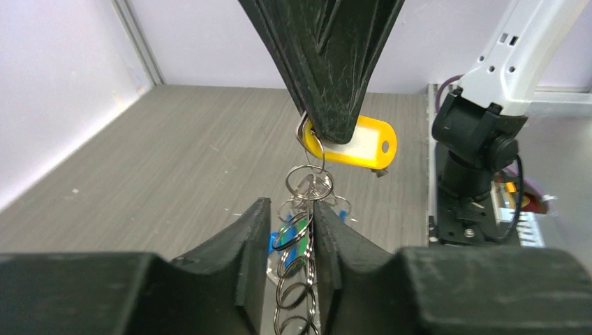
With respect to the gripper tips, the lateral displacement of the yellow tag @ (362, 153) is 3.1 cm right.
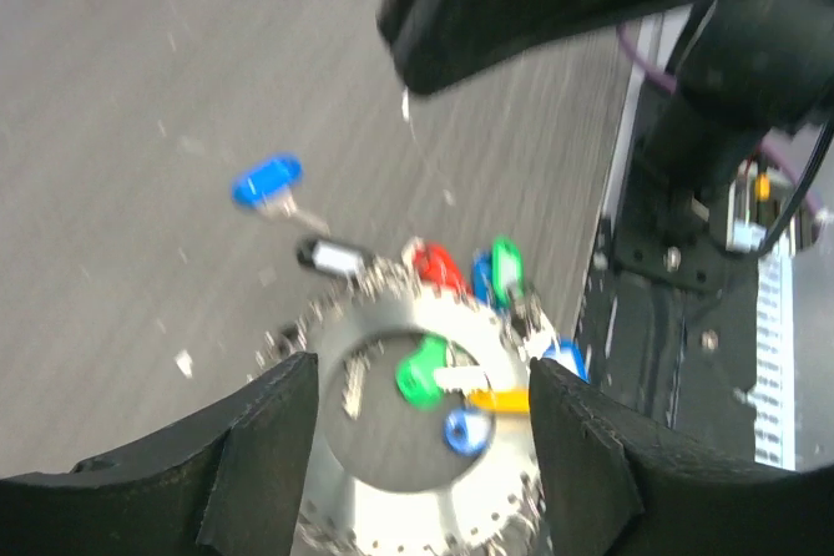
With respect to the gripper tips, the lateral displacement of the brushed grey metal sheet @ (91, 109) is 22.2 cm left.
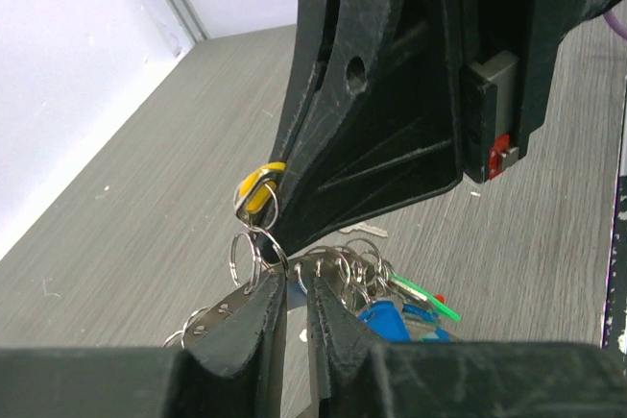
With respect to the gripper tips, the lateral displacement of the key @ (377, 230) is 6.9 cm right.
